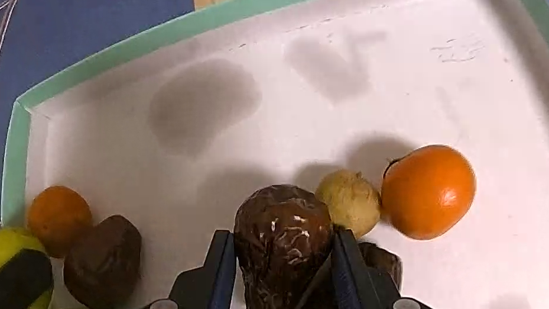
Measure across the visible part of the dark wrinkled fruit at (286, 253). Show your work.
True size ≈ 4.0 cm
Edges: (273, 185), (296, 303)
Size in the image = √((296 − 273)² + (303 − 185)²) = 120 px
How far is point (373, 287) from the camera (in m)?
0.085
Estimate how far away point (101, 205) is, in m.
0.171
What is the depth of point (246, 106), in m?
0.170
